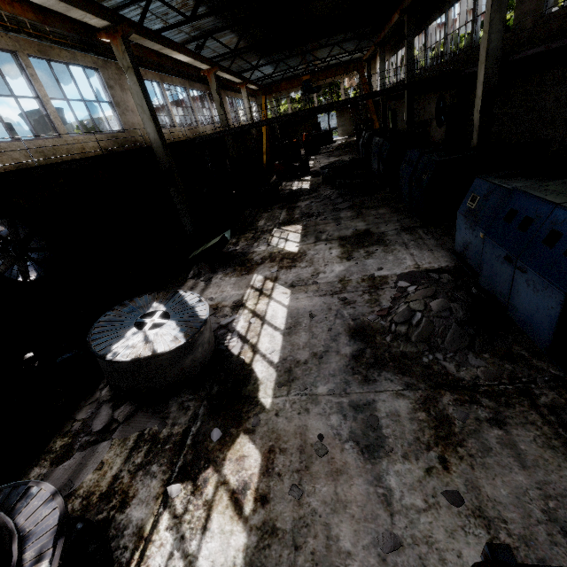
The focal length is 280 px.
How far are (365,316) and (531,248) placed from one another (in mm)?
2780

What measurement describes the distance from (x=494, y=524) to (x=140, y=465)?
419 cm

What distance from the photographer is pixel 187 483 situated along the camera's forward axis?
11.8 ft

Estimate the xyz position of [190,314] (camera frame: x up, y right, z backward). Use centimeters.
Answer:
(-59, -177, -536)

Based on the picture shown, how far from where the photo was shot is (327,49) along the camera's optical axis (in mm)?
30953

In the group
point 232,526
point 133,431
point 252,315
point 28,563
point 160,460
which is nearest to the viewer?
point 28,563

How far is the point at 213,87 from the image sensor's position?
19.0 metres

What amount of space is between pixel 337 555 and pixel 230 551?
1.08 meters

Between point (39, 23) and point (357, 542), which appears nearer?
point (357, 542)

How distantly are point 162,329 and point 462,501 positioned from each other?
4.71m

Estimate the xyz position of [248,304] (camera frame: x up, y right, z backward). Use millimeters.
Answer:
(-518, -870, -7051)

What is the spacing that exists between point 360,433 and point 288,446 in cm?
95

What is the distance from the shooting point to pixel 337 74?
83.5ft

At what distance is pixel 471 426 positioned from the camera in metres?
3.45

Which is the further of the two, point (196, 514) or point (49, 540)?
point (196, 514)

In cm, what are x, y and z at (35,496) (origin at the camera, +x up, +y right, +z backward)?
(-221, -257, -294)

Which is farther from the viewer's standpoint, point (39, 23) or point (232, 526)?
point (39, 23)

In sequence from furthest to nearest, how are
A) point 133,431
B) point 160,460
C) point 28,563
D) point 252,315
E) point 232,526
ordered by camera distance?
1. point 252,315
2. point 133,431
3. point 160,460
4. point 232,526
5. point 28,563

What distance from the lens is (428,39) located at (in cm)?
2152

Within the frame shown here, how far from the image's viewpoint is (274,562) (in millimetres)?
2766

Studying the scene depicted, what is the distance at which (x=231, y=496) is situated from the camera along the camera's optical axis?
3.35 m

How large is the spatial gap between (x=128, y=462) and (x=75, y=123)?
6414cm

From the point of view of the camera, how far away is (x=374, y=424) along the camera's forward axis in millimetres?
3711
